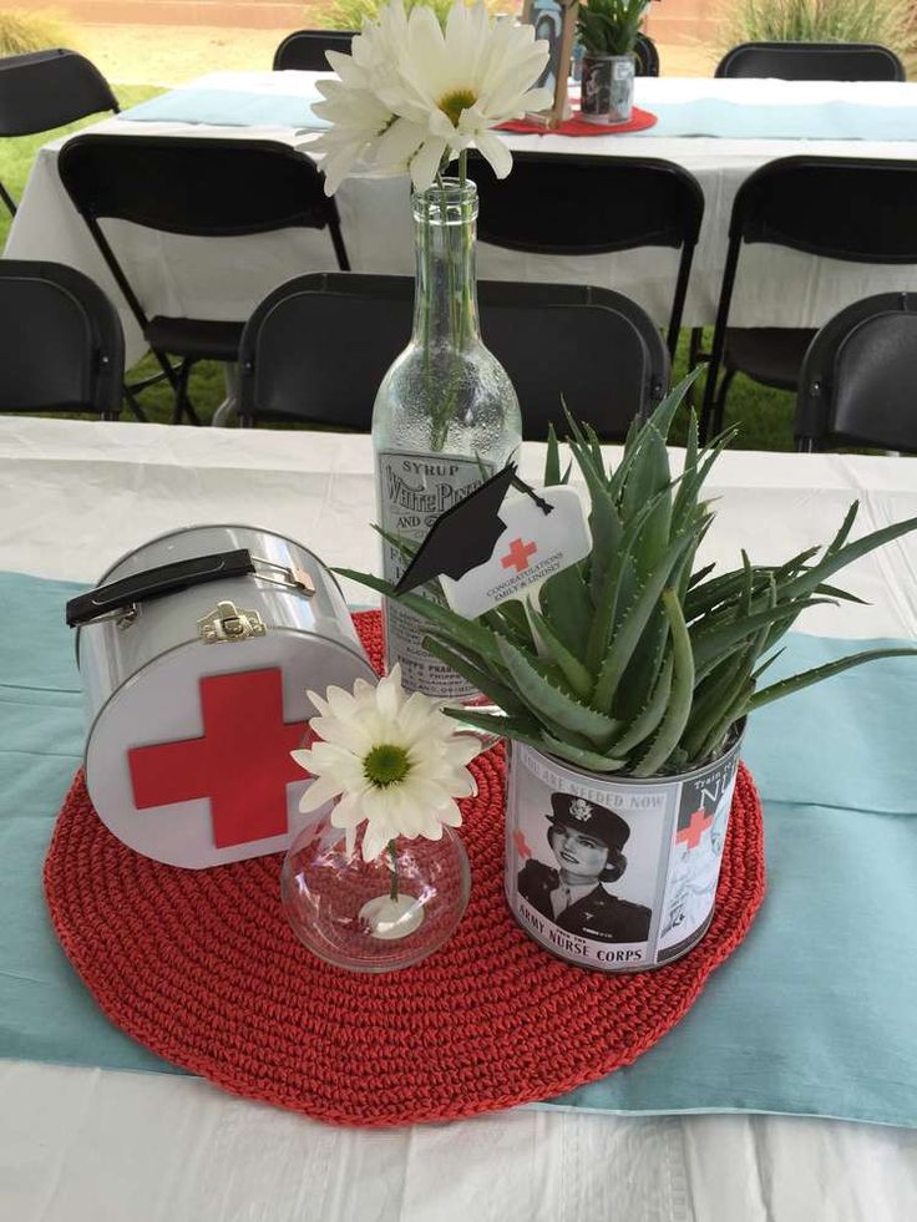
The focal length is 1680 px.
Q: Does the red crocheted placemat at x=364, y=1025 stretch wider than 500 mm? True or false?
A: false
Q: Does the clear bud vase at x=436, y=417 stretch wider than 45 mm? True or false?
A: true
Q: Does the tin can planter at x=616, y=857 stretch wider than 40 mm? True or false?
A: true
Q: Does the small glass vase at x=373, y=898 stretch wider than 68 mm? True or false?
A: true
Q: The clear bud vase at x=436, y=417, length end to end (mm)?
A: 291 mm
